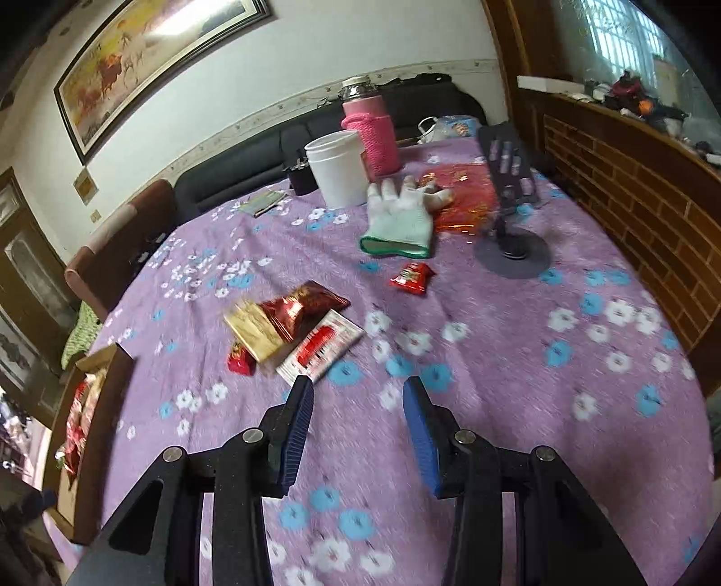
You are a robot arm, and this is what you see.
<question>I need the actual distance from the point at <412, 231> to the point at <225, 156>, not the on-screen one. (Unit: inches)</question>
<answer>61.2</answer>
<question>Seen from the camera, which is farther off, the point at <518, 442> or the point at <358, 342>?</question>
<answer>point at <358, 342></answer>
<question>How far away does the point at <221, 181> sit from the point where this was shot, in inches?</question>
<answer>52.7</answer>
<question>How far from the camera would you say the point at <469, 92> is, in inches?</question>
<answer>42.3</answer>
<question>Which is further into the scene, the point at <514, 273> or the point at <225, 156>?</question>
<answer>point at <225, 156></answer>
